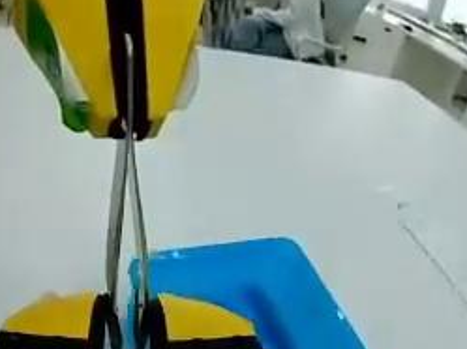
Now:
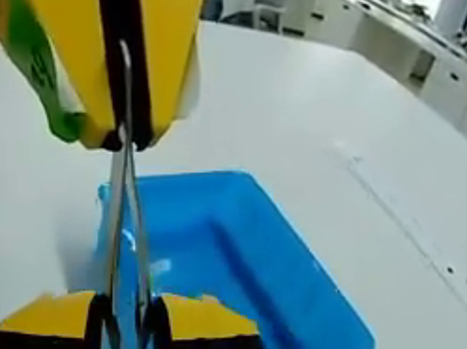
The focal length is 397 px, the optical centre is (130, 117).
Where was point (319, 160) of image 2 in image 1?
[368, 203]
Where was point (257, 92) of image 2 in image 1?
[304, 129]
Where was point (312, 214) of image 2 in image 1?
[359, 266]
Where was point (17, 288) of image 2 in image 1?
hidden
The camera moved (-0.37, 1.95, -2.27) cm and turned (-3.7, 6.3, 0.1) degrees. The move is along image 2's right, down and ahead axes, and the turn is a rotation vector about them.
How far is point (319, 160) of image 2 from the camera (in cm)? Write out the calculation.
In image 1: (368, 203)
Lens distortion: too large to triangulate
Estimated depth ~ 44.4 cm
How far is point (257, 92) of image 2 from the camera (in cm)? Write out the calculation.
In image 1: (304, 129)
Lens distortion: too large to triangulate
Estimated depth ~ 57.2 cm
